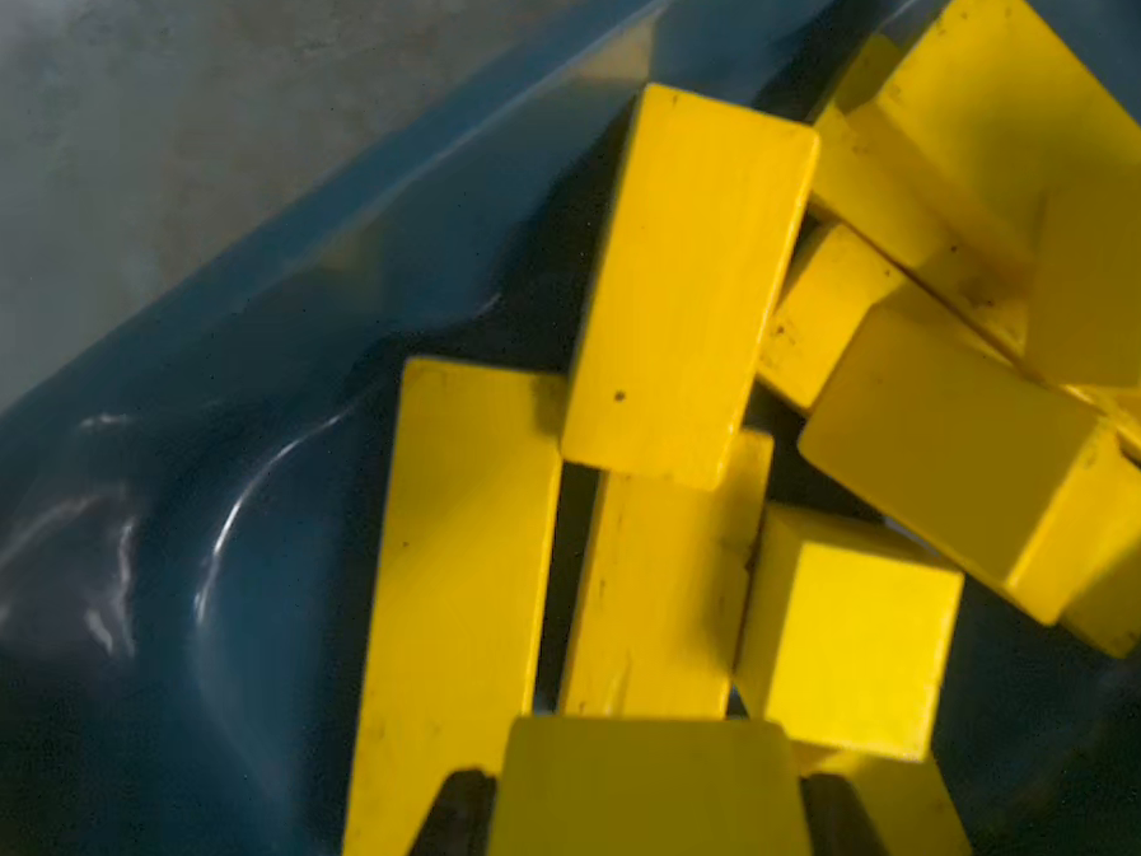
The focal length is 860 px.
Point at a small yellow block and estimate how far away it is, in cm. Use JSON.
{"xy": [669, 538], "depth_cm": 15.0}
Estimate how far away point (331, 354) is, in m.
0.14
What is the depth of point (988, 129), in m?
0.14
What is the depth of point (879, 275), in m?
0.15
